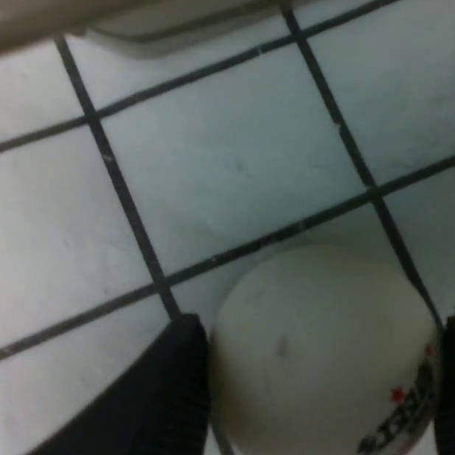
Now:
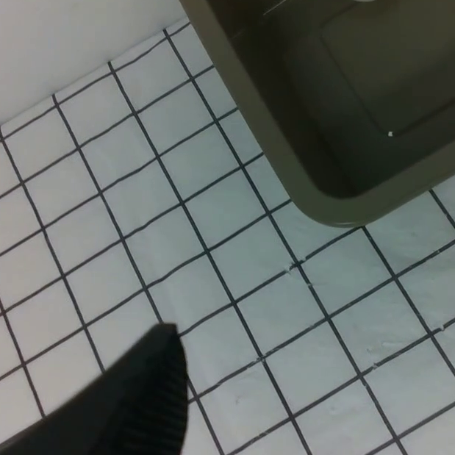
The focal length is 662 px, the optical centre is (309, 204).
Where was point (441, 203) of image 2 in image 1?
[357, 102]
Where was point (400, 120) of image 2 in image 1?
out of view
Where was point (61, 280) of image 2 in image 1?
out of view
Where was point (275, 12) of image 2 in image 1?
out of view
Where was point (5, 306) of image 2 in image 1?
out of view
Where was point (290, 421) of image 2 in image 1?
out of view
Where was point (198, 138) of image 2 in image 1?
out of view
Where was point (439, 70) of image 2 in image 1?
out of view
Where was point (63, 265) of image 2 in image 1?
out of view
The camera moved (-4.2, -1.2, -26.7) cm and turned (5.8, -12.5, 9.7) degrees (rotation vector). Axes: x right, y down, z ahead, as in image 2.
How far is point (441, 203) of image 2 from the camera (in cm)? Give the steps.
Same point in image 1: (357, 102)
Lens distortion: small
Without the rotation = (357, 102) rotated by (-5.8, 12.5, -9.7) degrees = (492, 148)
Disparity in y = 148 - 203 = -55 px
Pixels from centre = 148 - 204 = -56 px
Depth = (focal length × move down - pixels from centre × move ahead) / disparity = (662 × (-1.2) - (-56) × (-26.7)) / (-55) = (-794.4 - 1495.2) / (-55) = -2289.6 / (-55) = 41.6 cm
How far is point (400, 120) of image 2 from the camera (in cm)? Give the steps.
Same point in image 1: out of view, so can't triangulate
Depth ≈ 42.9 cm
